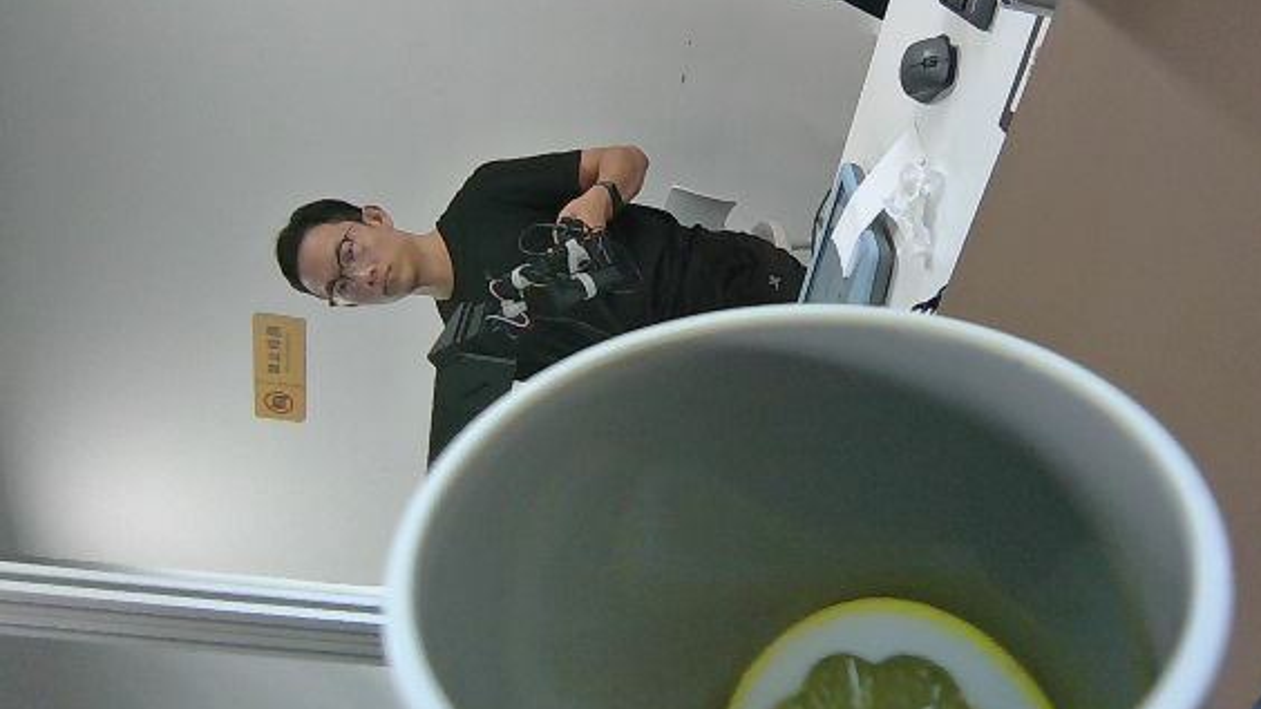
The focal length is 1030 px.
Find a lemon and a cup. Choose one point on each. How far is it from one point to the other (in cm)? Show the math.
Lemon: pixel (897, 663), depth ≈ 14.1 cm
Cup: pixel (718, 477), depth ≈ 14.0 cm
Offset in the image plane ≈ 3.5 cm
Depth offset = 14.1 - 14.0 = 0.1 cm
Straight-line distance = √(offset in the image plane² + depth offset²) = √(3.5² + 0.1²) = 3.5 cm
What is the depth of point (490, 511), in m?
0.121
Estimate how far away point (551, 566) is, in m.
0.128
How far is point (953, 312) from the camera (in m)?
0.770
